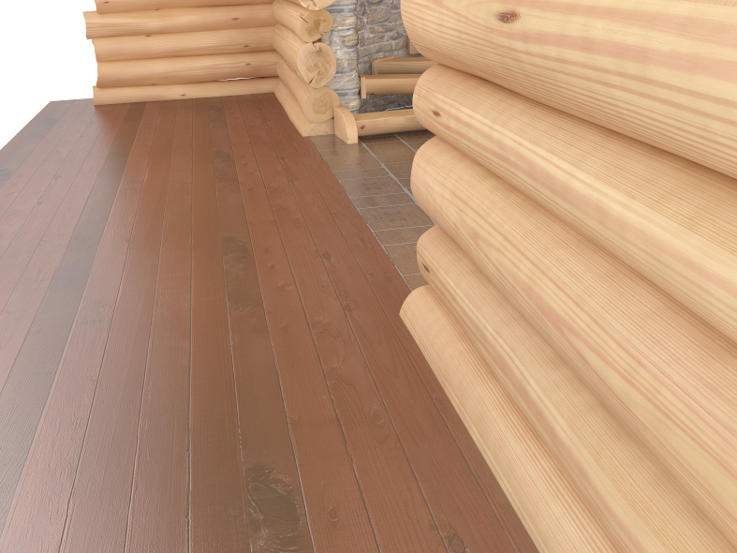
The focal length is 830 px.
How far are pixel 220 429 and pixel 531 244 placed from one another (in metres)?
1.39

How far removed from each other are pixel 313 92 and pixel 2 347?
483 centimetres

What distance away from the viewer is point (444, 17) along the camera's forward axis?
3.04 m

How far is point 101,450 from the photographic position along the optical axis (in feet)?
9.87

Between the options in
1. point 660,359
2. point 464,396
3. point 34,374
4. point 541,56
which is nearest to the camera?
point 660,359

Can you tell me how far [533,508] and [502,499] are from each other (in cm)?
18

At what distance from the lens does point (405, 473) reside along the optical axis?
9.23ft

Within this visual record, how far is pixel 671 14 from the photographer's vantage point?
162cm

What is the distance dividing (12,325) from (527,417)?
271 centimetres

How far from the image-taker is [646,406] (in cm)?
181

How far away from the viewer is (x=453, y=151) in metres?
3.47

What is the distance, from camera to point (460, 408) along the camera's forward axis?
315 centimetres

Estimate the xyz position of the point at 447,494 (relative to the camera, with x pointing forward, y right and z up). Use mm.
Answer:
(2700, 256, -710)

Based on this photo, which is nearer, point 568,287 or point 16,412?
point 568,287

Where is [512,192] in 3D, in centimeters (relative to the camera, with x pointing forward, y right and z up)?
(283, 49, 28)

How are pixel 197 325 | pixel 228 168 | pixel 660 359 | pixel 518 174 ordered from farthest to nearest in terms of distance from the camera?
pixel 228 168 → pixel 197 325 → pixel 518 174 → pixel 660 359

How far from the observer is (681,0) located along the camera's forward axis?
161 centimetres

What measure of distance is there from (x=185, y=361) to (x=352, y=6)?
5189 mm

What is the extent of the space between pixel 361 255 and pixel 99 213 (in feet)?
7.24

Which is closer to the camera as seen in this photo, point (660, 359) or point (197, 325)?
point (660, 359)

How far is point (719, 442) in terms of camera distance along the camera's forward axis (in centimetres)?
158

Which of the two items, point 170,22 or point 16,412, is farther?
point 170,22

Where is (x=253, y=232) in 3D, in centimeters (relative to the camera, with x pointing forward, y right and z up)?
(537, -75, 28)
